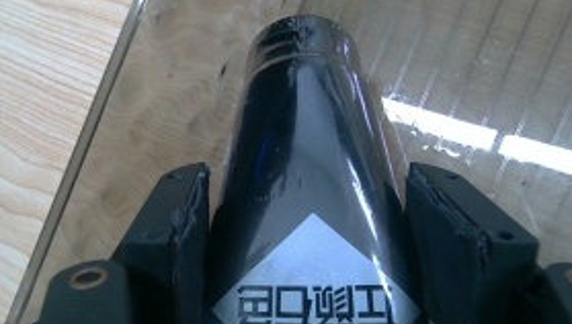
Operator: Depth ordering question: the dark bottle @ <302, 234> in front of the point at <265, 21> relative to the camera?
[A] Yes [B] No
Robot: [A]
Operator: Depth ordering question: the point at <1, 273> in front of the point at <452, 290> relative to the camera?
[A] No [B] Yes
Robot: [A]
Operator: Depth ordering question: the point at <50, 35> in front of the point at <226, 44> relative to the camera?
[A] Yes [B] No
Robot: [B]
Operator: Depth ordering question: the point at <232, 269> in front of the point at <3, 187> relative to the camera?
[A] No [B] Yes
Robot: [B]
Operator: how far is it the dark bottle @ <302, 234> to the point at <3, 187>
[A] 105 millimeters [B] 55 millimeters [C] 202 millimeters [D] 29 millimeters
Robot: [C]
